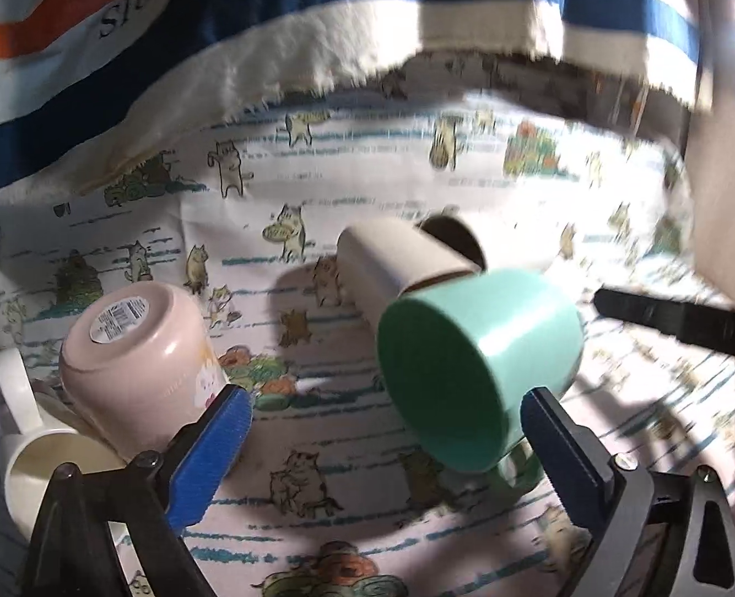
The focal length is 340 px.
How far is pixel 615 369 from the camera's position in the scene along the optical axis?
200 millimetres

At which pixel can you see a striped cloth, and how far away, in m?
(275, 24), 0.131 m

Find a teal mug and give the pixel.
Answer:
[474,365]

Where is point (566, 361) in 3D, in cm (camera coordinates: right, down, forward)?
(8.1, 2.6, 12.0)

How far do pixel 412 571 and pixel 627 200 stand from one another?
448 millimetres

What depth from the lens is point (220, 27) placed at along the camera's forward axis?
126mm

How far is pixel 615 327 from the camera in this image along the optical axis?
0.782 ft

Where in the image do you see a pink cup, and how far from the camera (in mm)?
(138, 354), 108 mm

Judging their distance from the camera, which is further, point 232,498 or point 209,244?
point 209,244

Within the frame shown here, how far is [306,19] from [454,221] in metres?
0.169

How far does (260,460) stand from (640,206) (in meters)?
0.502

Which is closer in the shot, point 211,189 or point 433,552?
point 433,552

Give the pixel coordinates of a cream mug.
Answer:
[38,465]

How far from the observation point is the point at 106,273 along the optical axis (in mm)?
263

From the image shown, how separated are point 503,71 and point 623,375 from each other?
16.65 inches

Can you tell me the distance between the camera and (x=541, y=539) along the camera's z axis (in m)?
0.117

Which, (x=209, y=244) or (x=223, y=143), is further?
(x=209, y=244)

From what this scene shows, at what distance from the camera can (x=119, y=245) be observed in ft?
0.851

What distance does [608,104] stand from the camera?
0.280m

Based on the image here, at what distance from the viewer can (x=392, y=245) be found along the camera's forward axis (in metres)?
0.223

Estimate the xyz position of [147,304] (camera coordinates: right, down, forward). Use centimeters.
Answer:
(-10.2, 0.3, 13.3)

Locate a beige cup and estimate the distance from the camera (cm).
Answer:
(396, 266), 20.5 cm
